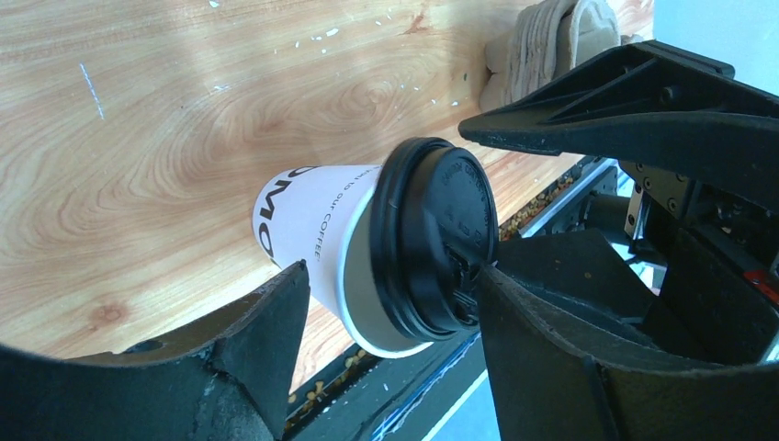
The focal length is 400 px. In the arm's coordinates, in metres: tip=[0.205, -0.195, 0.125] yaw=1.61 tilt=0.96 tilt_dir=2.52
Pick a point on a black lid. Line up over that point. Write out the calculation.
Black lid: at (434, 218)
Going straight down, the gripper lands at: (392, 270)
Offset right in the picture ≈ 0.013 m
Offset up in the picture ≈ 0.020 m
Picture right, in the arm's axes = (cos(yaw), sin(yaw)) = (cos(1.61), sin(1.61)) = (-0.039, 0.999)
Picture up, in the arm's axes = (-sin(yaw), cos(yaw)) = (-0.999, -0.039)
Move = offset right × picture right + offset up × picture up = 0.013 × (-0.039, 0.999) + 0.020 × (-0.999, -0.039) = (-0.020, 0.012) m
Goal = tip + move = (0.205, -0.195) + (-0.020, 0.012) = (0.185, -0.183) m
Length of the move = √((-0.020)² + 0.012²) = 0.023 m
Lined up before moving (within 0.02 m)? 0.023 ≥ 0.02, so no
